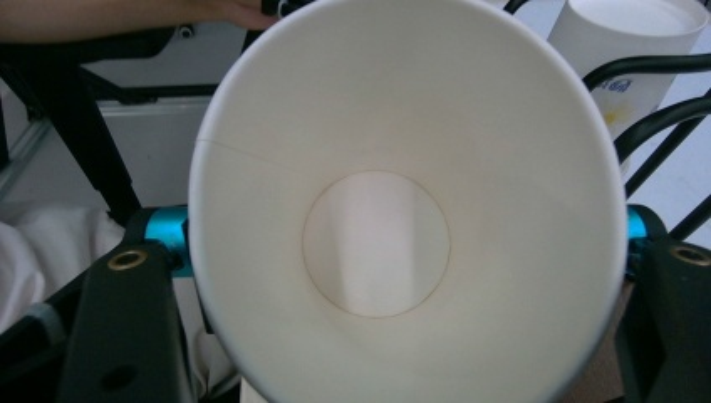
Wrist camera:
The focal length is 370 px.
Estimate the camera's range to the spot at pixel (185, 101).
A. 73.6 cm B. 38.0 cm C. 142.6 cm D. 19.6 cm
C
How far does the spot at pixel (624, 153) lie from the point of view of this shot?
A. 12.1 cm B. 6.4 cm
A
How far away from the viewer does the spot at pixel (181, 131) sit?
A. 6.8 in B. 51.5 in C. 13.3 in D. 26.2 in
B
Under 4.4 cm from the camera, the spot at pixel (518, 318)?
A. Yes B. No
B
